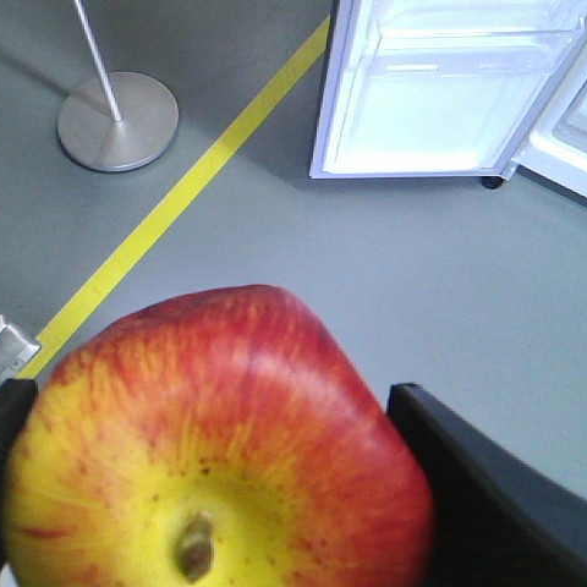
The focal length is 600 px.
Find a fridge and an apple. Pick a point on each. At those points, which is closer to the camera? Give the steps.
Fridge: pixel (482, 88), depth ~ 101.1 cm
Apple: pixel (208, 446), depth ~ 9.4 cm
Comparison: 9.4 < 101.1
Closer: apple
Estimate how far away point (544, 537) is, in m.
0.07
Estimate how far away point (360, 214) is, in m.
1.27
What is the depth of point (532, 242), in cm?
122.1
